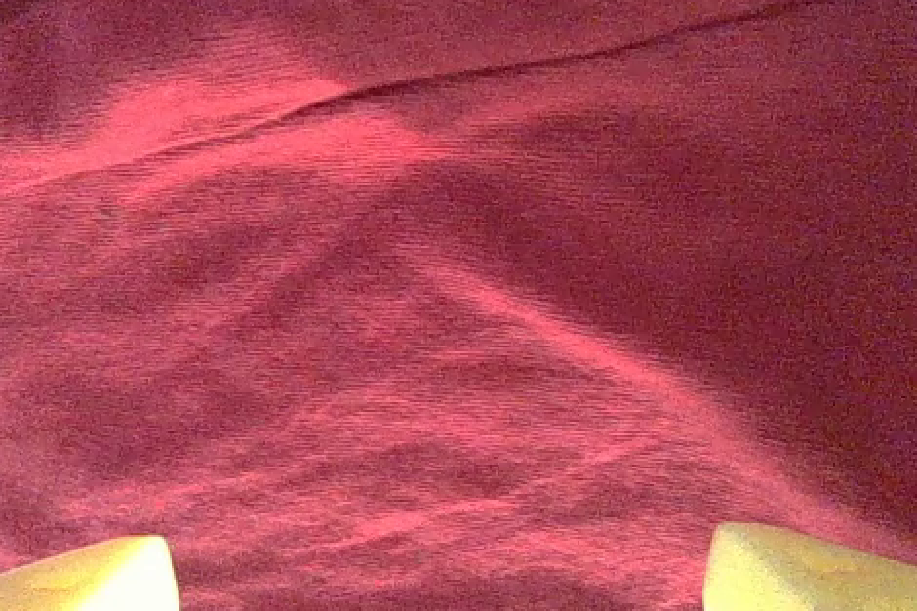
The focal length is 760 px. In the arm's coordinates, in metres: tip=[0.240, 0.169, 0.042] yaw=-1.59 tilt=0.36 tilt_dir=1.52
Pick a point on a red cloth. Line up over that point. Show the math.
Red cloth: pixel (428, 209)
Where the gripper would land: (505, 429)
Gap right in the picture ~ -0.012 m
Gap up in the picture ~ 0.036 m
Picture right, in the arm's axes = (cos(yaw), sin(yaw)) = (cos(-1.59), sin(-1.59)) = (-0.019, -1.000)
Picture up, in the arm's axes = (-sin(yaw), cos(yaw)) = (1.000, -0.019)
Move = gap right * picture right + gap up * picture up = -0.012 * (-0.019, -1.000) + 0.036 * (1.000, -0.019) = (0.036, 0.011) m
Goal = tip + move = (0.240, 0.169) + (0.036, 0.011) = (0.276, 0.180) m
Distance to move = sqrt(0.036**2 + 0.011**2) = 0.038 m
Lined up before the move (within 0.02 m)? 0.038 >= 0.02, so no
